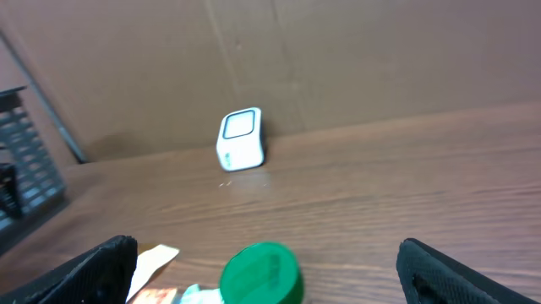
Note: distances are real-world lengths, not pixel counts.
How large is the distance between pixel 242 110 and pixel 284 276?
0.506m

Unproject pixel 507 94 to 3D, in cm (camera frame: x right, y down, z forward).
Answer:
(43.1, -10.2, 48.8)

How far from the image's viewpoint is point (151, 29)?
645 millimetres

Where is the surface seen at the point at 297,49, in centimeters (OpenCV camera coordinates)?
(6.0, -20.9, 56.3)

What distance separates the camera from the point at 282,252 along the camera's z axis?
22.9 cm

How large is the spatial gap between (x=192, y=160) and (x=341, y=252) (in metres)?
0.471

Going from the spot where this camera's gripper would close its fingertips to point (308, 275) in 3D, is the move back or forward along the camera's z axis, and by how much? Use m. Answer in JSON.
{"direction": "forward", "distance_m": 0.202}

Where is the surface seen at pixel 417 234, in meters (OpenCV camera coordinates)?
(0.167, 0.093, 0.304)

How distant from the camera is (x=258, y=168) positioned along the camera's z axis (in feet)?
1.792

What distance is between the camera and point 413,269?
8.4cm

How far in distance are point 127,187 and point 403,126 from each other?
630 mm

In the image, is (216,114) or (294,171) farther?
(216,114)

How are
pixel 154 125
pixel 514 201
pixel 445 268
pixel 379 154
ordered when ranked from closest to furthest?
pixel 445 268
pixel 514 201
pixel 379 154
pixel 154 125

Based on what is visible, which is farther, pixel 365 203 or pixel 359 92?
pixel 359 92

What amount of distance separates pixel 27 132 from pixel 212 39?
44.7 centimetres

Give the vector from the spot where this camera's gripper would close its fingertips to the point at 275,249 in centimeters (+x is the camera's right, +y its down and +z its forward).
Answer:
(0.6, 5.0, 13.9)

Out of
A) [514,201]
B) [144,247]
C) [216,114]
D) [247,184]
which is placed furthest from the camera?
[216,114]

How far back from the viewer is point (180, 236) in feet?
1.386

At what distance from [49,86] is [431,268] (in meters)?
1.102

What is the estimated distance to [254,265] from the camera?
8.92 inches

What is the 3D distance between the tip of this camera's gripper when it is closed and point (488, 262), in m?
0.270

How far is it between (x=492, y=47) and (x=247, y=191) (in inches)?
19.19

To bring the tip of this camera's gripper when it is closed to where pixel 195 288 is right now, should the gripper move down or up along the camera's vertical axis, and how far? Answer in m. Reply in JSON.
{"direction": "down", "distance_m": 0.122}

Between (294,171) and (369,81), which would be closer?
(294,171)

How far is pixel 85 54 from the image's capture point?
75.0cm

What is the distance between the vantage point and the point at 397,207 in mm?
349

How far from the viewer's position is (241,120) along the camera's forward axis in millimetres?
589
